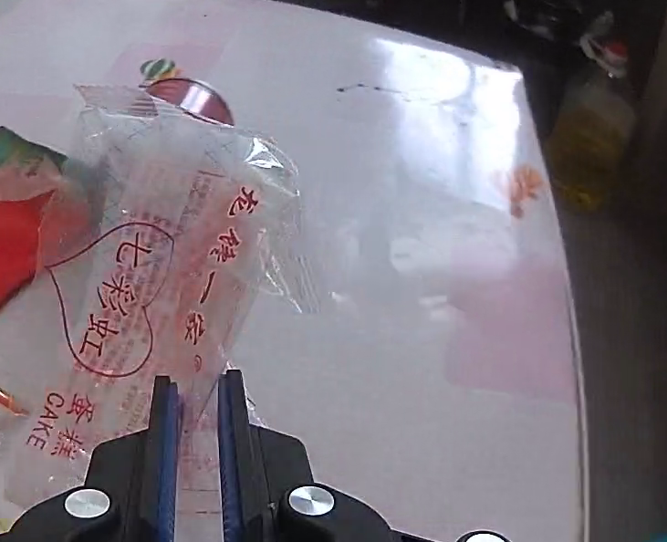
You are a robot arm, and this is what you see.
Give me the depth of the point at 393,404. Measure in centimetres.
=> 24.5 centimetres
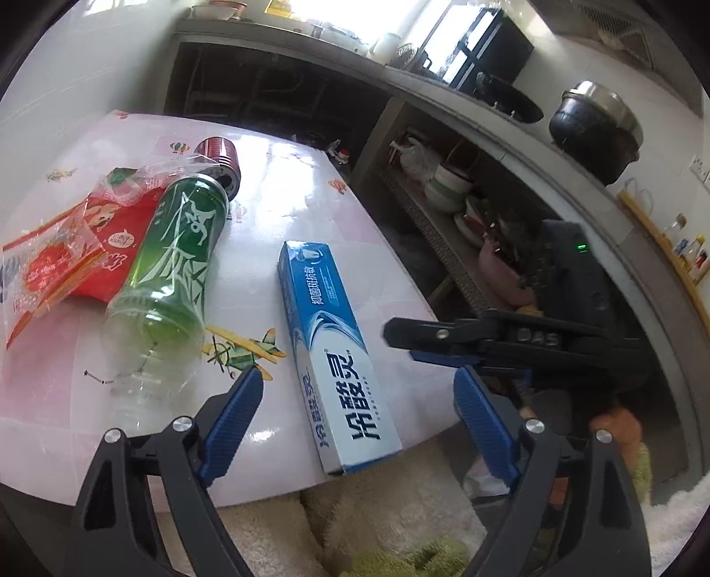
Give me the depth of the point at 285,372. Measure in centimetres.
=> 19.7 centimetres
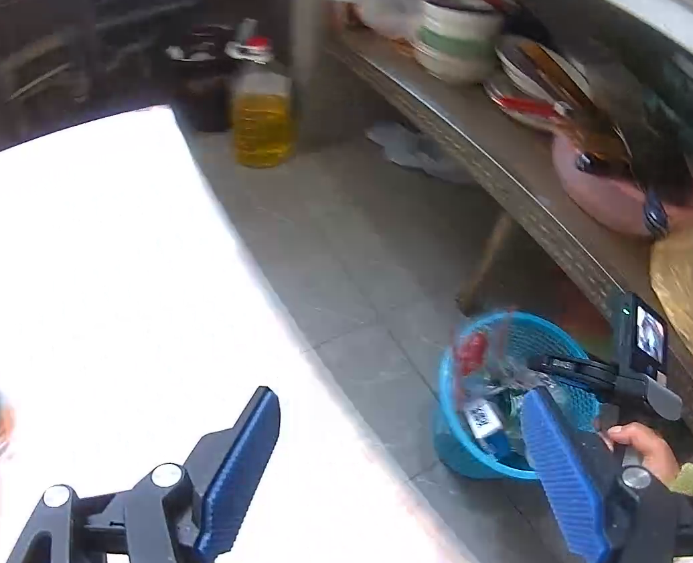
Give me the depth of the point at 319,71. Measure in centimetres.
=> 92.0 centimetres
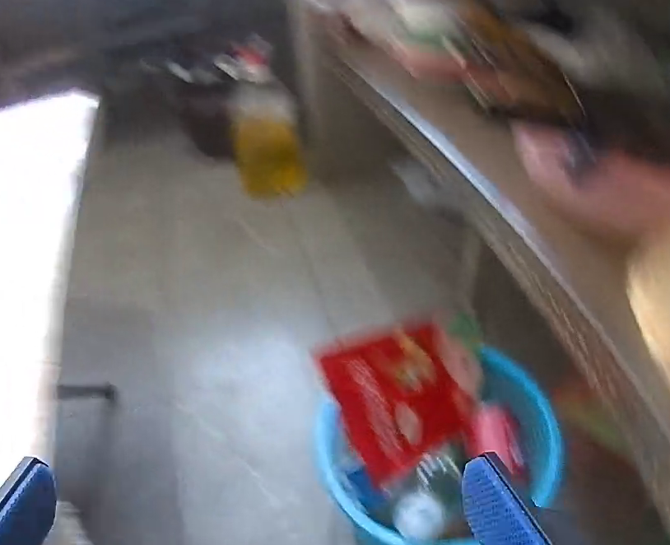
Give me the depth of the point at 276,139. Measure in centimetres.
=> 114.9 centimetres
